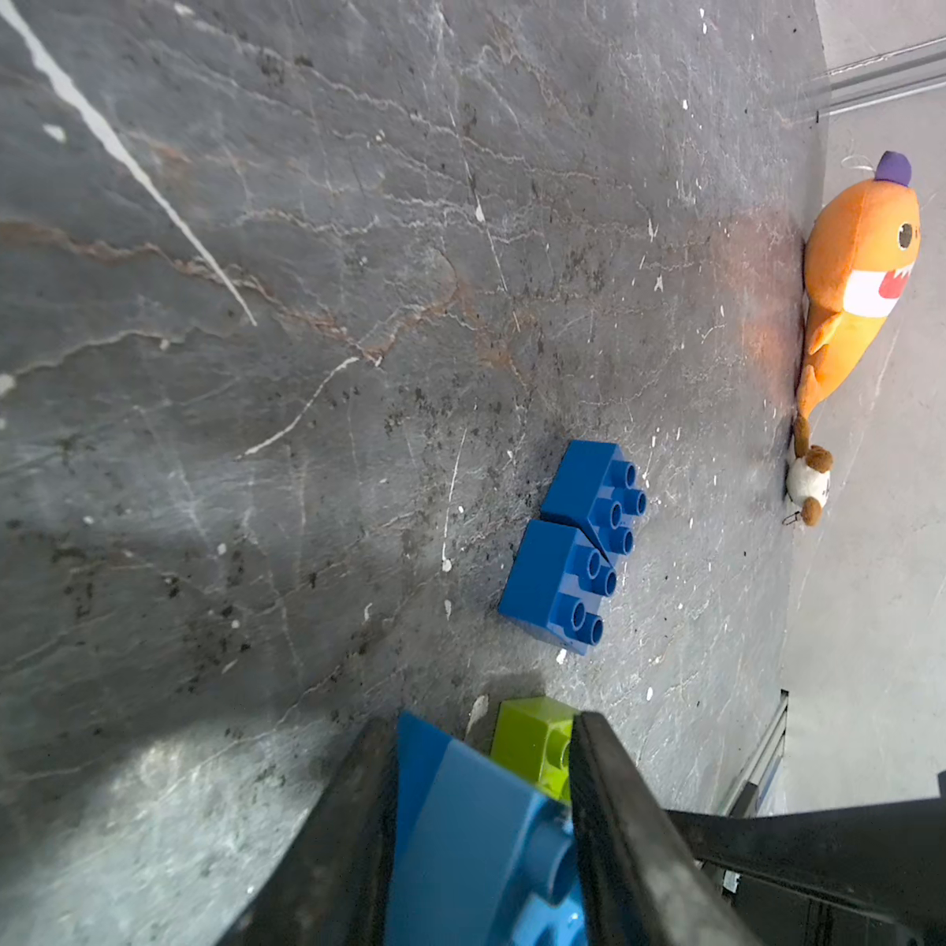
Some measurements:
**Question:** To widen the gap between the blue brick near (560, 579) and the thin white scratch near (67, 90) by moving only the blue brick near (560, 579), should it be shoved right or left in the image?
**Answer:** Right.

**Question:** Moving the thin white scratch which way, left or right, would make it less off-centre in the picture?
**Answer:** Right.

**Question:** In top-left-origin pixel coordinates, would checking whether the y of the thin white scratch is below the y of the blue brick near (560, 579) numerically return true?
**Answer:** Yes.

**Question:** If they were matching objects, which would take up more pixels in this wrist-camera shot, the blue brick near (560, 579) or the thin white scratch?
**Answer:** The thin white scratch.

